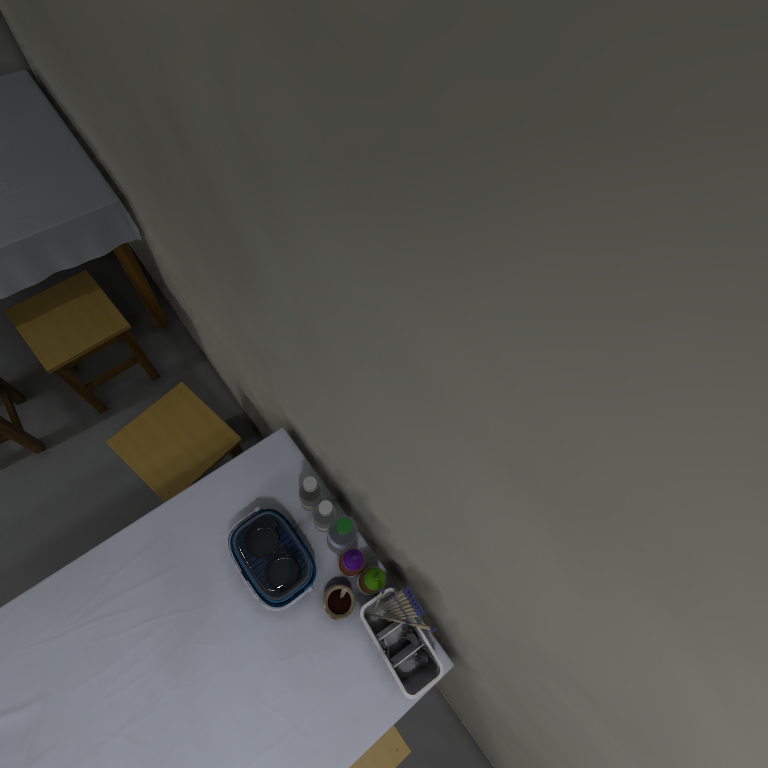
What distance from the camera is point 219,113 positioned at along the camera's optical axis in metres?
0.54

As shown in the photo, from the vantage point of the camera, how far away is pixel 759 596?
0.28 meters

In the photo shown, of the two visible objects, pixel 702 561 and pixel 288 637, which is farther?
pixel 288 637

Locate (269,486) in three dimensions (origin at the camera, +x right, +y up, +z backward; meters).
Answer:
(-0.282, -0.253, -1.209)

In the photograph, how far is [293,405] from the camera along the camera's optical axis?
1.12 metres

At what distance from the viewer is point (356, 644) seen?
3.574 ft

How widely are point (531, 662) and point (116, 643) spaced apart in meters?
0.86

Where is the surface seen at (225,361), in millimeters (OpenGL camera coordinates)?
(-555, 79, -1716)

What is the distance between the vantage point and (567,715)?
0.69m

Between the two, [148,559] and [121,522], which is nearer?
[148,559]

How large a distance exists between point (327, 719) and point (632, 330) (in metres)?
1.09

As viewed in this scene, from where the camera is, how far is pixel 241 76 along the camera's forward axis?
17.81 inches

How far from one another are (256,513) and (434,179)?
0.93 meters

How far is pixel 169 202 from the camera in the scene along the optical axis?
1.03 m

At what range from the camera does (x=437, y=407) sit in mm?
492

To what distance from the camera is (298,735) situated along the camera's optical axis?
100.7cm

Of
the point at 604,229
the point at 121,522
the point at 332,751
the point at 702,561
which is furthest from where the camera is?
the point at 121,522

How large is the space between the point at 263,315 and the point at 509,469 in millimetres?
592

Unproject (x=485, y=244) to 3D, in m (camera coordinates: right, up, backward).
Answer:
(0.063, 0.087, -0.305)

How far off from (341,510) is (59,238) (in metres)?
1.19

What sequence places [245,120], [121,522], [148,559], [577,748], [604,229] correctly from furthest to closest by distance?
[121,522] > [148,559] > [577,748] > [245,120] > [604,229]

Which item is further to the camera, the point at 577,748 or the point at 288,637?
the point at 288,637

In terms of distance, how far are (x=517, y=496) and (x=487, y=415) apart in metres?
0.09
